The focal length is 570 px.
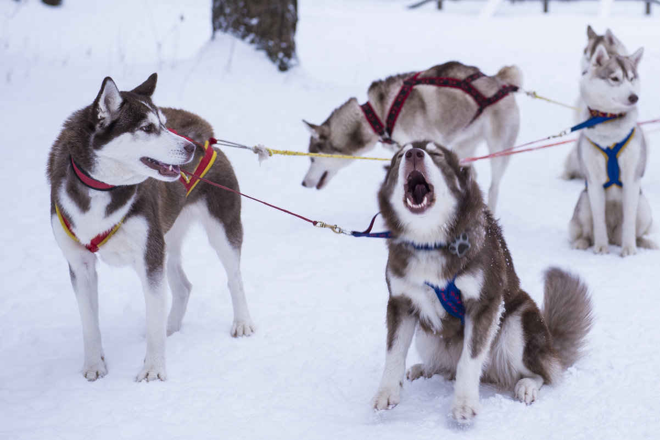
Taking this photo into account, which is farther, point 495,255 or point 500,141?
point 500,141

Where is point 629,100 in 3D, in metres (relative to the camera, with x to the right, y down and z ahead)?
(2.45, -0.98, 4.64)

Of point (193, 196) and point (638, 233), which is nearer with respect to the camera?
point (193, 196)

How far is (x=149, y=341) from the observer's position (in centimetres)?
296

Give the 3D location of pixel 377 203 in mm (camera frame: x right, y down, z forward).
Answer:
(219, -76, 2613)

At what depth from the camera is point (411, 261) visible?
244cm

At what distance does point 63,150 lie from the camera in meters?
2.85

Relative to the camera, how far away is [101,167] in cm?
262

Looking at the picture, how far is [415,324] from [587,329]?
94 centimetres

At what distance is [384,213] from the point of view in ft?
8.30

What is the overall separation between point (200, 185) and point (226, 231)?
0.33 metres

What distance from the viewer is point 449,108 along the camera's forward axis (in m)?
5.42

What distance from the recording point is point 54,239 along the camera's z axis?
486 cm

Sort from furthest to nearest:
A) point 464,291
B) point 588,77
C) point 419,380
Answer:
point 588,77
point 419,380
point 464,291

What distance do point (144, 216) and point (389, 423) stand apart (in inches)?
60.5

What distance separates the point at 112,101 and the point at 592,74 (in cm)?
400

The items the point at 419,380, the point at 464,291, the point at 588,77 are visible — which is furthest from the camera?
the point at 588,77

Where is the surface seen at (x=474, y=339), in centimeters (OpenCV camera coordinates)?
(62, 51, 242)

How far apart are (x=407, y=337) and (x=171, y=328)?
1687 mm

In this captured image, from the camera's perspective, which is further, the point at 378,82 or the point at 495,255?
the point at 378,82

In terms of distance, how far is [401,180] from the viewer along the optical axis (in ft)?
7.79

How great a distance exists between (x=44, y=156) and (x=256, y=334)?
157 inches

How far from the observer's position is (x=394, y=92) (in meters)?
5.36
